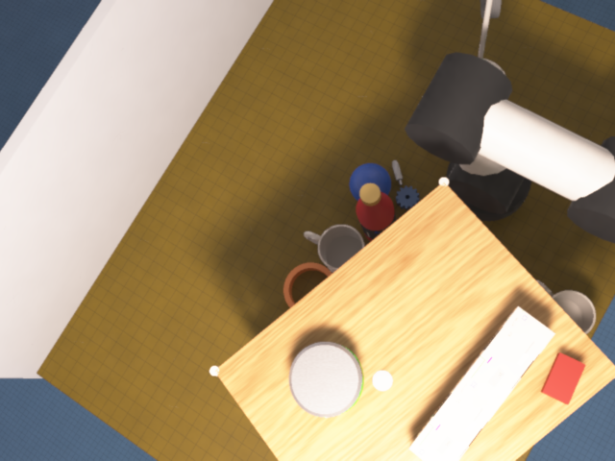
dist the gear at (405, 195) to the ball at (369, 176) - 8 cm
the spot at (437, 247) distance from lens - 81 cm
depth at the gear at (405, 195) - 118 cm
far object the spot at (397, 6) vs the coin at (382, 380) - The spot at (397, 6)
